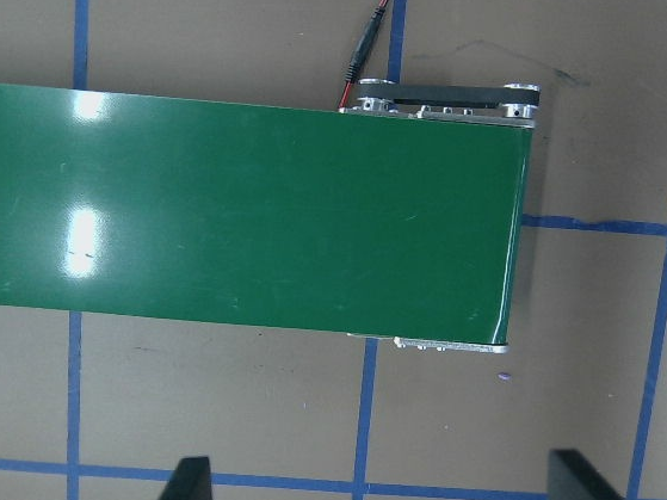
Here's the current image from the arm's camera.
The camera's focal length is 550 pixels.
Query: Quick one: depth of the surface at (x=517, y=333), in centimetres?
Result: 45.6 centimetres.
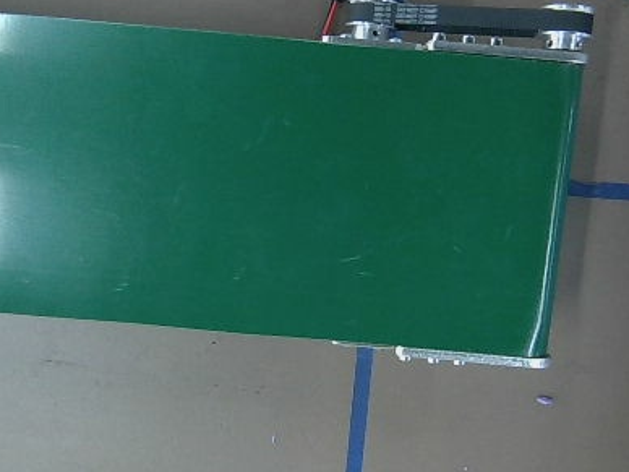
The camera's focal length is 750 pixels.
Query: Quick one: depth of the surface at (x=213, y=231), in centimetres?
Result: 38.1 centimetres.
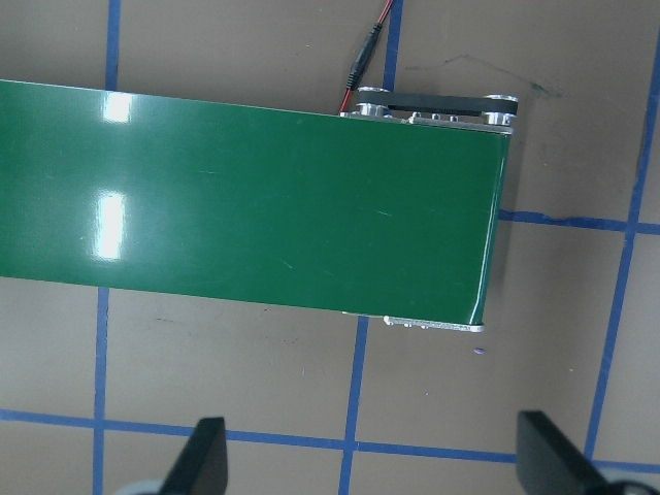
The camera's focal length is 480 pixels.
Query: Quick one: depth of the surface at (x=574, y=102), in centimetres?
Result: 42.3 centimetres.
